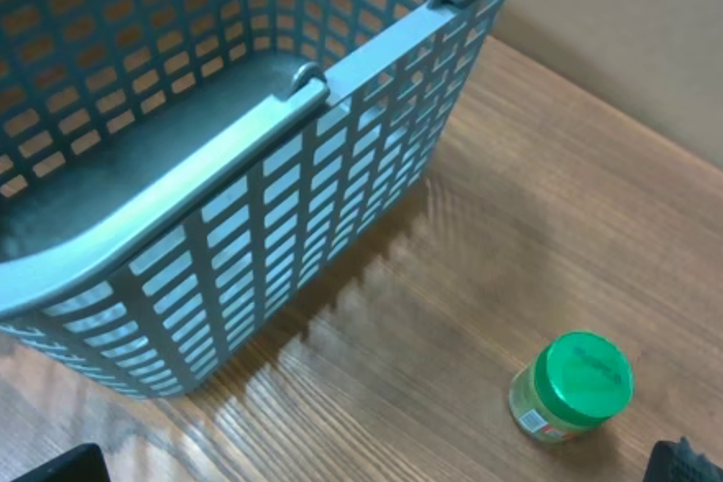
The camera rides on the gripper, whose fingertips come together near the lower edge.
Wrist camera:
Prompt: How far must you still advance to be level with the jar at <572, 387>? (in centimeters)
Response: 23.5 centimetres

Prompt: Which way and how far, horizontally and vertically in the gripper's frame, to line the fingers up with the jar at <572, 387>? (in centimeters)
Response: right 13.6 centimetres and down 15.8 centimetres

